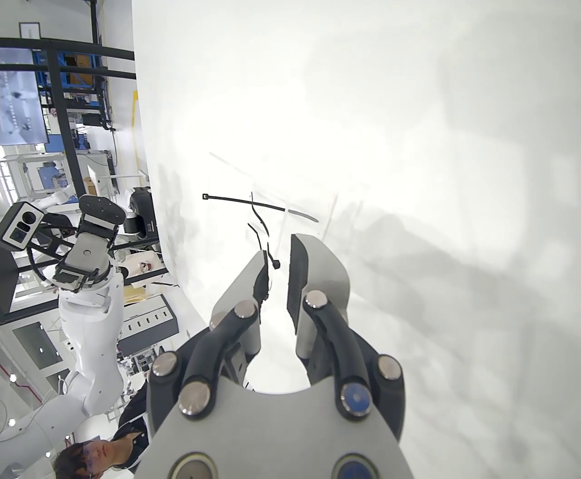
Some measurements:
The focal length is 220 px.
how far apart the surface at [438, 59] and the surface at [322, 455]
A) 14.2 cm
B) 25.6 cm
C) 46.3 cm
A)

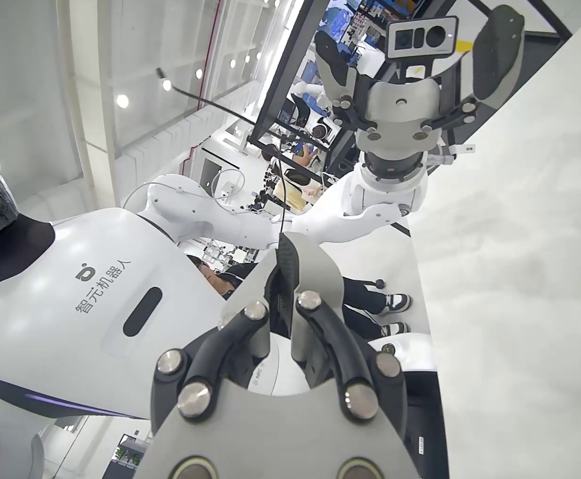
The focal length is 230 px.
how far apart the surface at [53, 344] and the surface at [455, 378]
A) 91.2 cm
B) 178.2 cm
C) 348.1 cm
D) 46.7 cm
D)

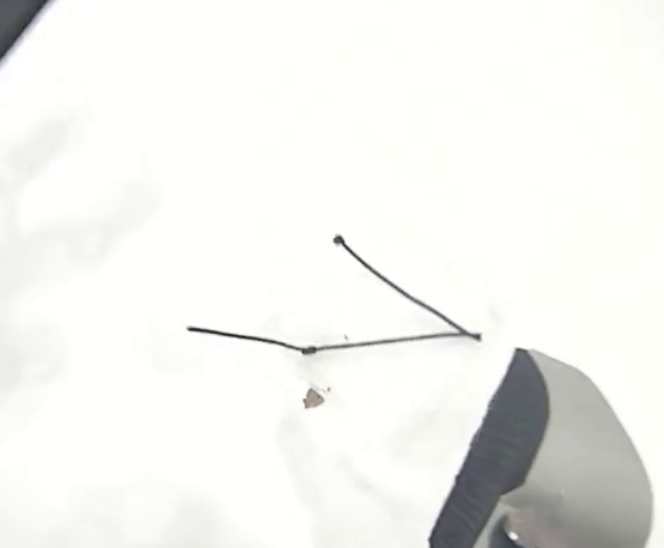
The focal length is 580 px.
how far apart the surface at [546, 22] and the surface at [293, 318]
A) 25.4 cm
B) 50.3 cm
A)

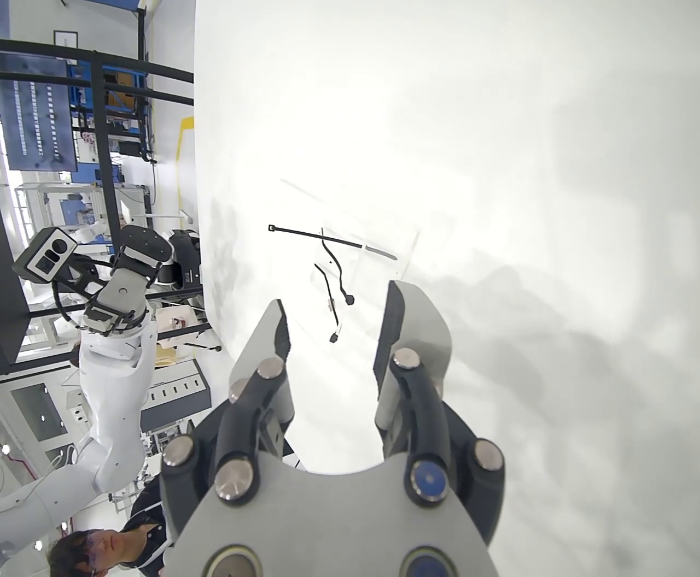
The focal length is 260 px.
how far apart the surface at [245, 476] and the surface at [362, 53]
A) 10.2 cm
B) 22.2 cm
B)

